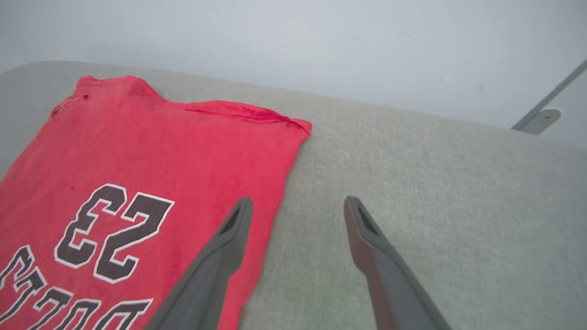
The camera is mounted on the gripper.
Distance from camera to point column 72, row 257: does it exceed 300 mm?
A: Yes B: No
B
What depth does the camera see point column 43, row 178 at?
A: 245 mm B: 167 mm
A
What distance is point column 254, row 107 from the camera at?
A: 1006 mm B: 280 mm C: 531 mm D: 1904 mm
B
